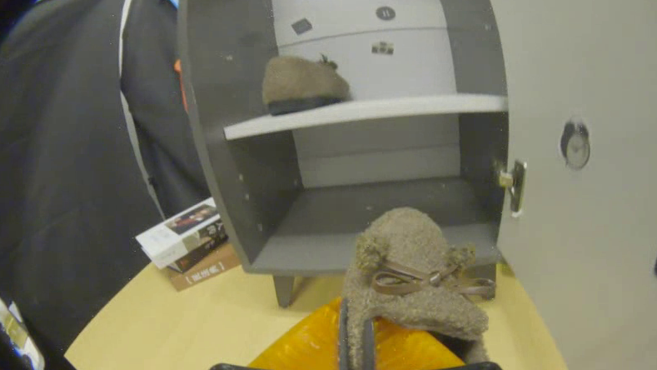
- Does the orange mat at (309, 345) lie beyond 4.5 cm of the camera? Write 1 for yes and 0 for no.
- 1
- distance the grey shoe cabinet at (226, 99) and the orange mat at (309, 345)
I need it in cm.
- approximately 33.9 cm
- Estimate how far point (353, 312) lies from the light wooden floor at (176, 341) in the physical scene. I need it in cm.
- approximately 47.1 cm
- Find the depth of the light wooden floor at (176, 341). I need it in cm.
- approximately 35.6 cm
- please estimate depth for the grey shoe cabinet at (226, 99)
I need it in cm.
- approximately 32.7 cm
